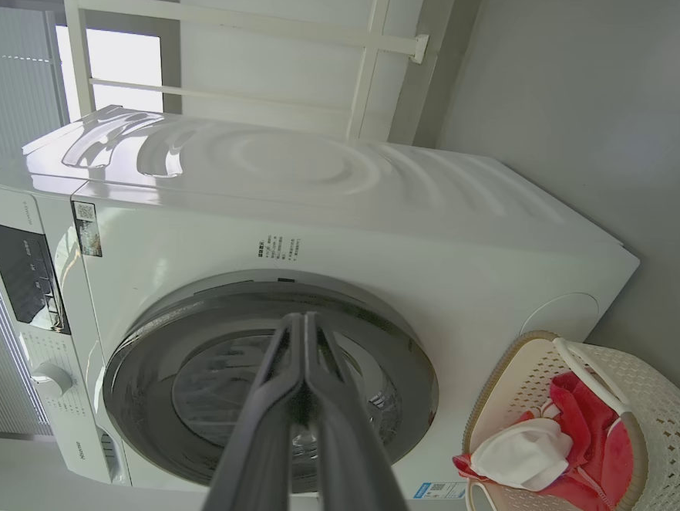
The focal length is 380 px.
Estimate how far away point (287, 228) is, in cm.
41.7
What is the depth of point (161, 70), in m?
1.11
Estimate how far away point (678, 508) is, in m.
0.31
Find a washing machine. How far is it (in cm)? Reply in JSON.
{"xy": [177, 228], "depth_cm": 41.9}
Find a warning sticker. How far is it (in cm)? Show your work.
Location: (277, 247)
Endpoints: (257, 246), (299, 248)
Apparent span = sqrt((299 - 257)**2 + (248 - 246)**2) = 42 px
True span ~ 4.7 cm
Depth = focal length * true span / apparent span = 380 * 4.7 / 42 = 42.5 cm
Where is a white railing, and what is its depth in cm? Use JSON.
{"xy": [372, 41], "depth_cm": 103.4}
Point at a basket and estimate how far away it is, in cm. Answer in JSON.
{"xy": [678, 442], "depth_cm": 31.4}
